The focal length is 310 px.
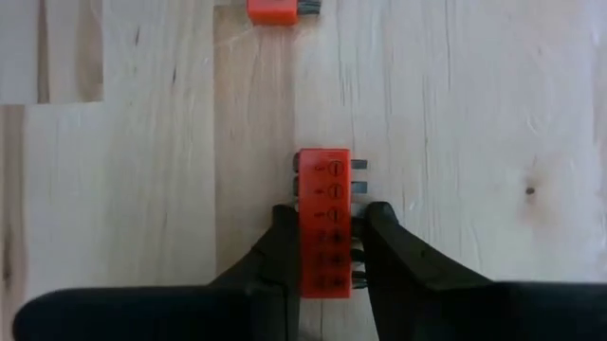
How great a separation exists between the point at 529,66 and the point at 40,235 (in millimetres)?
180

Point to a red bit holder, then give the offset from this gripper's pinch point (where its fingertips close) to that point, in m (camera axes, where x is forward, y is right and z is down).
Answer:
(325, 223), offset (-0.010, -0.003, -0.002)

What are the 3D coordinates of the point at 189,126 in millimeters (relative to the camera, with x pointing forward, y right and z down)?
(105, -39, -16)

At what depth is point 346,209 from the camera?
3.92 inches

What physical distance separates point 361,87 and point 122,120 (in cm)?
8.3

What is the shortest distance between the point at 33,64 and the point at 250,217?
0.304ft

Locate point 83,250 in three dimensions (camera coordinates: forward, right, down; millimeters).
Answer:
(107, -77, 28)

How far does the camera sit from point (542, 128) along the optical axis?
105 millimetres

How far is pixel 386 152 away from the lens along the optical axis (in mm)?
106

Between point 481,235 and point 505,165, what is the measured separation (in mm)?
26

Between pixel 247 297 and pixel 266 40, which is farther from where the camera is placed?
pixel 266 40

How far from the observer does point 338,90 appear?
10.6 cm

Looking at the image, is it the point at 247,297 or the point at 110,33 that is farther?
the point at 110,33

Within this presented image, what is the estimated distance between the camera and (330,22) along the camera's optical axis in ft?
0.345

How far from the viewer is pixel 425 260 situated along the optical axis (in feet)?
0.221

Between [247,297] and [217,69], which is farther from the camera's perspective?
[217,69]

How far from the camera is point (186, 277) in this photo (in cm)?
10.5

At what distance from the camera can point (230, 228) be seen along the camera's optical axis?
0.347ft
